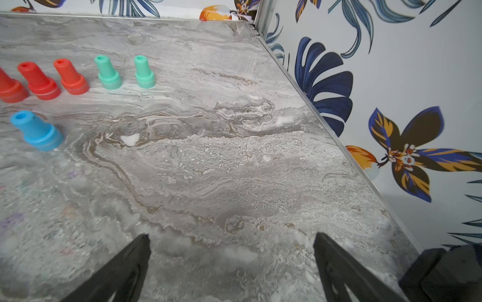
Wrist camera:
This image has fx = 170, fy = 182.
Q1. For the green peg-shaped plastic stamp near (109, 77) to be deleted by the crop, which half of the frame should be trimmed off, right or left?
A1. left

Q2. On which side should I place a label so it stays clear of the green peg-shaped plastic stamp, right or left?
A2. right

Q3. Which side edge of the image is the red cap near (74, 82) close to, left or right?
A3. left

